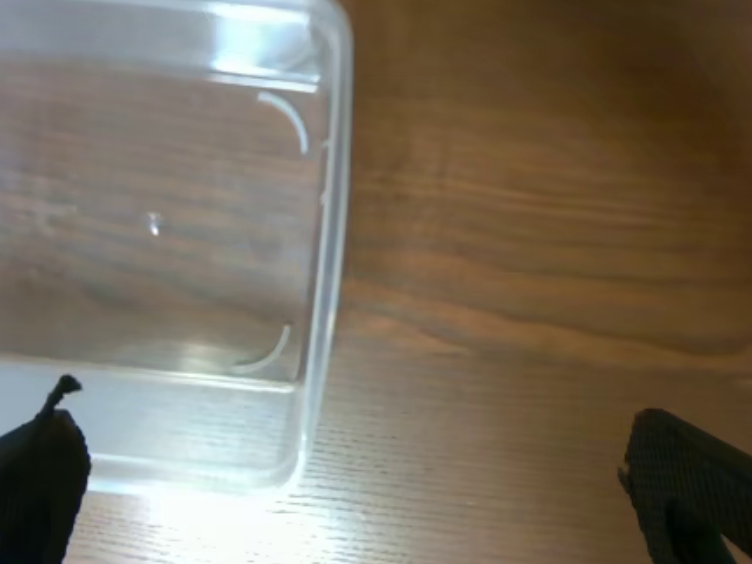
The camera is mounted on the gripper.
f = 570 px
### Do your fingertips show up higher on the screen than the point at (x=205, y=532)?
Yes.

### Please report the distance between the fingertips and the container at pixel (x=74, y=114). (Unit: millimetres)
267 millimetres from the fingertips.

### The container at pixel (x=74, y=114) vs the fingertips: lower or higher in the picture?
In the picture, the container at pixel (x=74, y=114) appears higher than the fingertips.

